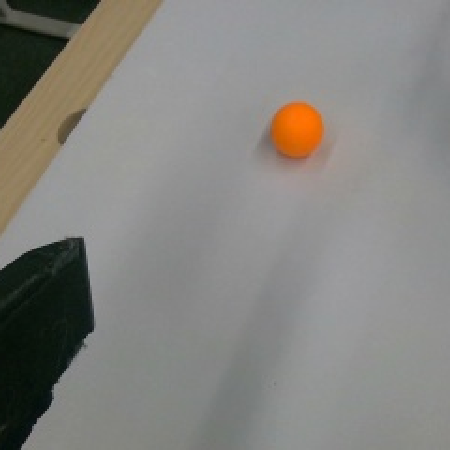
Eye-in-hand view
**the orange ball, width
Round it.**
4 cm.

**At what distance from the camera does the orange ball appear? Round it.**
29 cm.

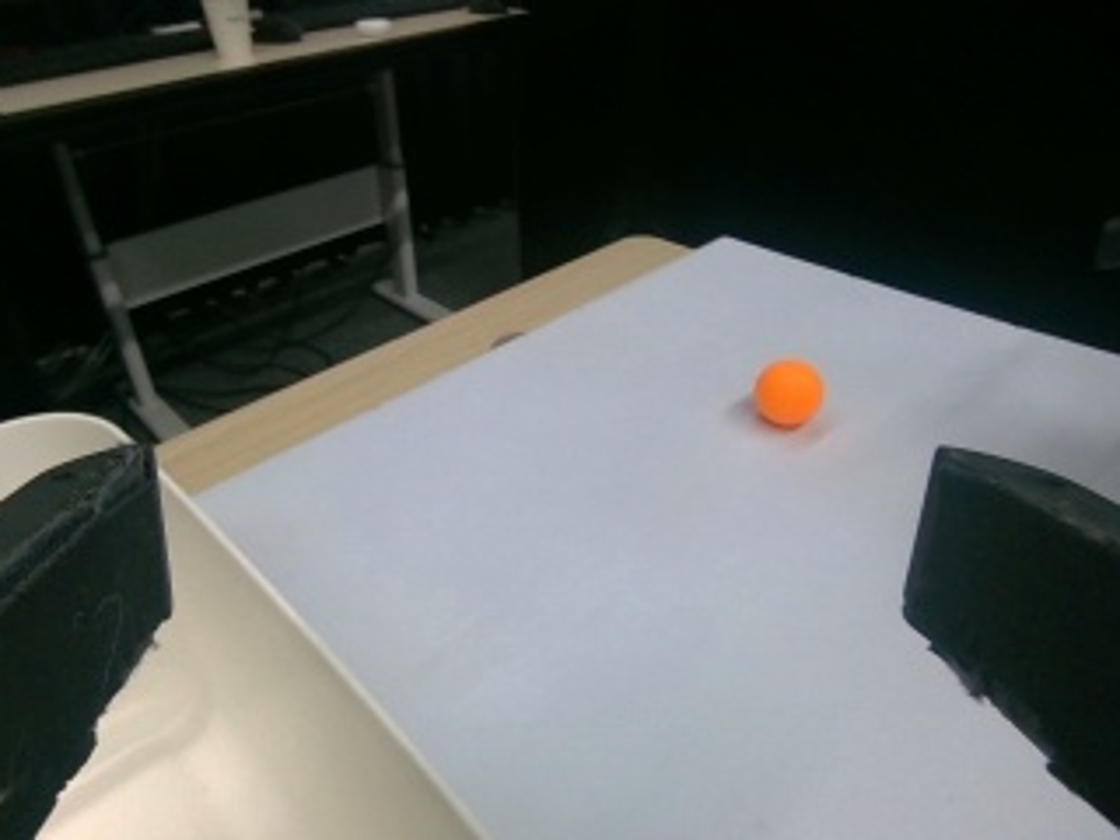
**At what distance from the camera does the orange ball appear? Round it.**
46 cm.

